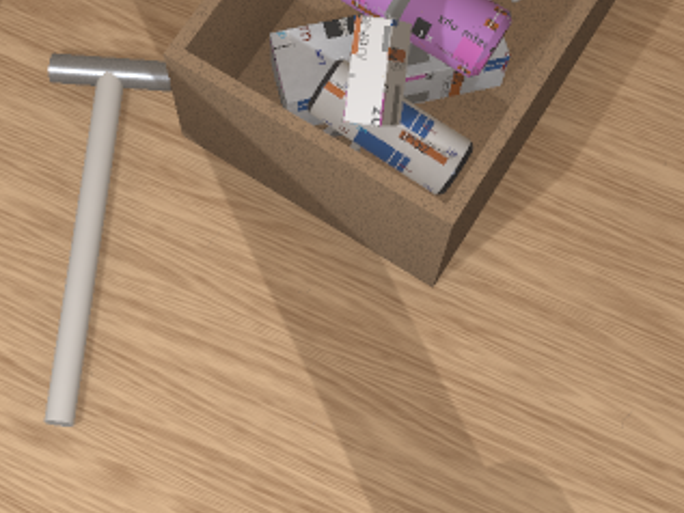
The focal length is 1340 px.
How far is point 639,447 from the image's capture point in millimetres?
1122

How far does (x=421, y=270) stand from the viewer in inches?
44.54

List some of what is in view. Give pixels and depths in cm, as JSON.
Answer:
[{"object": "box", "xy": [376, 72], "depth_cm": 100.7}, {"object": "hammer", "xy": [89, 210], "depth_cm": 114.3}]

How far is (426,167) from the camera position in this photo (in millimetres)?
1088

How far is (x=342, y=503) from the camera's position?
1.102m

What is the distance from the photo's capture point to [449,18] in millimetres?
1086

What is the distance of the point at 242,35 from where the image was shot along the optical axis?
114.7 centimetres
